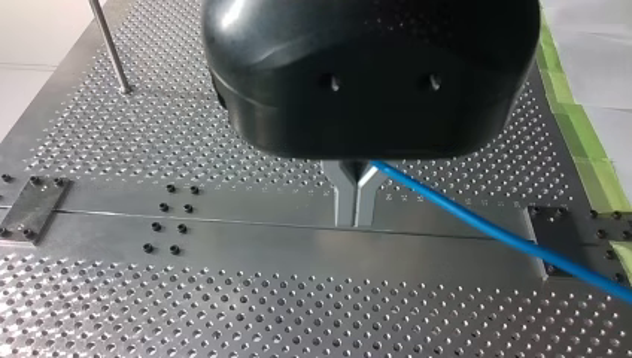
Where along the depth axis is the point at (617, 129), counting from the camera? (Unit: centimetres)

Somewhere near 67 cm.

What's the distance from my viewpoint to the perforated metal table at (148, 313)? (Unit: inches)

Maybe 18 in.

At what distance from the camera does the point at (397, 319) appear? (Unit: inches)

That's 18 in.

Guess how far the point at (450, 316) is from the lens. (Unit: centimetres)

Somewhere near 47 cm.

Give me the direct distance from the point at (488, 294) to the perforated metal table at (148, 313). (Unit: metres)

Looks like 0.36 m.

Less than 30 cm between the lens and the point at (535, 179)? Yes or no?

no

